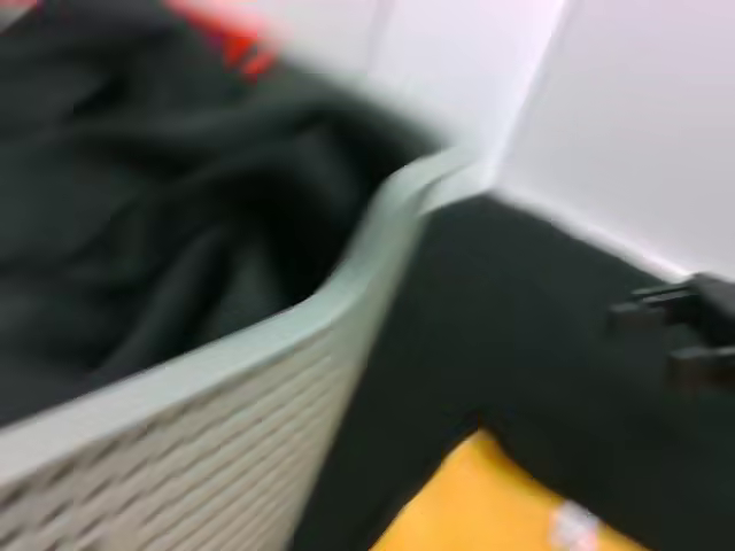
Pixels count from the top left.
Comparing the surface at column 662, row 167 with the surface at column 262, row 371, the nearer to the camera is the surface at column 262, row 371.
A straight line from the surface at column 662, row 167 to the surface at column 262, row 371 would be 29 inches long.
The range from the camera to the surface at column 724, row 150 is 30 inches.
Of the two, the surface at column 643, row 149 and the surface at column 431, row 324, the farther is the surface at column 643, row 149.
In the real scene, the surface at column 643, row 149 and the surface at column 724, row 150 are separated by 3 inches, point to point.
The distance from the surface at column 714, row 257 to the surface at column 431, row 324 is 17 inches.
